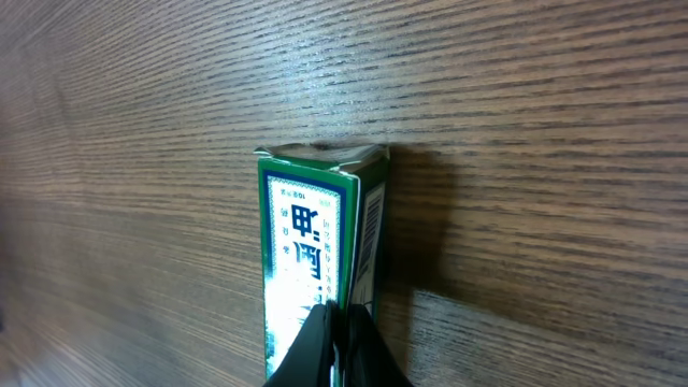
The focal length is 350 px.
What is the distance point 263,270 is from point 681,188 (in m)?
0.098

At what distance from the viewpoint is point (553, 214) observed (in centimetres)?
8.0

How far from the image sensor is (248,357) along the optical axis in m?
0.157

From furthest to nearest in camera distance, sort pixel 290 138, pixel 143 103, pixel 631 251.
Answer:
1. pixel 143 103
2. pixel 290 138
3. pixel 631 251

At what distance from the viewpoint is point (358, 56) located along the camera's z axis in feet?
0.319

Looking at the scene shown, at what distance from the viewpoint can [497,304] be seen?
92 millimetres

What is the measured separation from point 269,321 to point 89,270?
0.199 m

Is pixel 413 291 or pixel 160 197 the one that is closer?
pixel 413 291

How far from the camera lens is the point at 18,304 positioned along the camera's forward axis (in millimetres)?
358

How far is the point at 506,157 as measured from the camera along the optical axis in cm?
8.3

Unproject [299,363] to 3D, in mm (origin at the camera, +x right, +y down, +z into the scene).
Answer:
(-7, 31, 62)

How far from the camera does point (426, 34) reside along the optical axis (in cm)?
8.7

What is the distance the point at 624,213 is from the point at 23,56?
12.20 inches

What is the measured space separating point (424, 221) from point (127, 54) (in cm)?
15.1

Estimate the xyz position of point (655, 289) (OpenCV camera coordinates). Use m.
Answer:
(0.067, 0.021, 0.073)

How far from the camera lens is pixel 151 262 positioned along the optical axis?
187mm

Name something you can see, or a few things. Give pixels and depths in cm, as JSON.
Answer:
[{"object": "green box", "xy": [312, 242], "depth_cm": 8.8}]

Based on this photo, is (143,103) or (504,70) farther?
(143,103)
